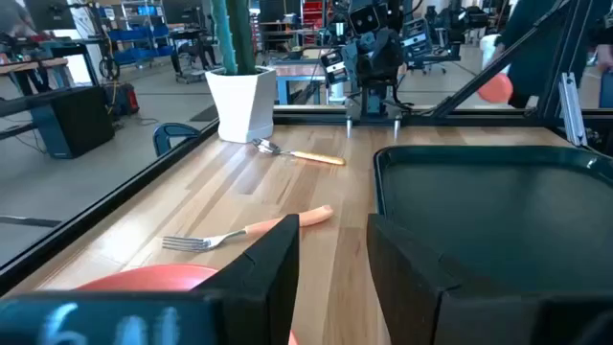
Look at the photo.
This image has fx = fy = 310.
lateral gap from the jaws to the plate at (145,281): 15.9 cm to the left
the plate at (145,281) along-axis offset from the fingertips: 13.2 cm
the plate at (145,281) vertical displacement from TCP boresight, wrist camera: 13.0 cm down
